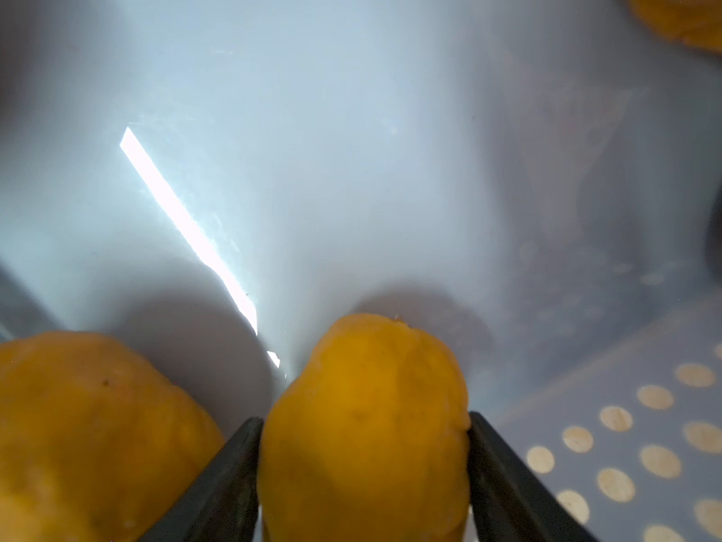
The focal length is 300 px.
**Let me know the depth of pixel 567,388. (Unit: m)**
0.122 m

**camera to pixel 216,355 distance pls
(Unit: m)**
0.111 m

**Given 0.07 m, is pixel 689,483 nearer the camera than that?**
no

